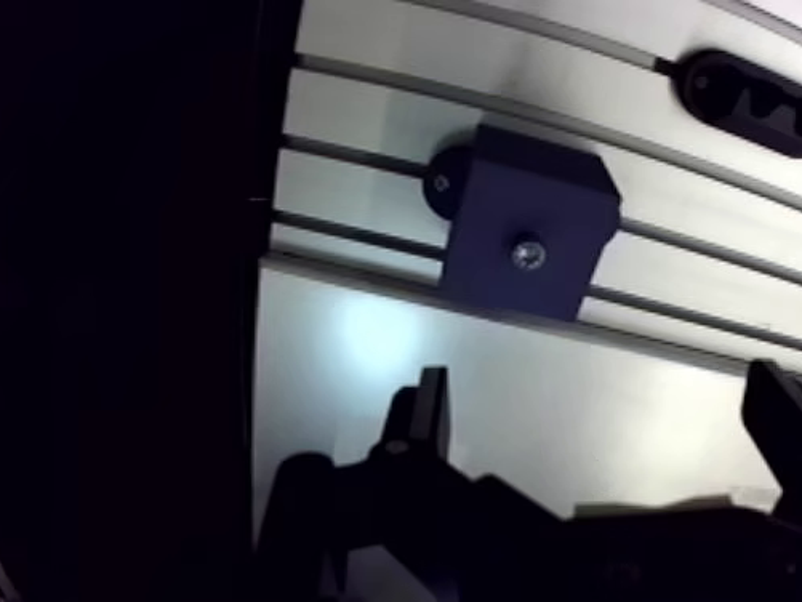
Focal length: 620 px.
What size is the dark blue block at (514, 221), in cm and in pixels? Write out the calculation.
Physical span ≈ 10.0 cm
Opposite edges: (489, 311), (539, 137)
Apparent span = √((539 - 489)² + (311 - 137)²) = 181 px
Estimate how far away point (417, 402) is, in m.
0.145
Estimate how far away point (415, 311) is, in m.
0.393
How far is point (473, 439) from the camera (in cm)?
45.1
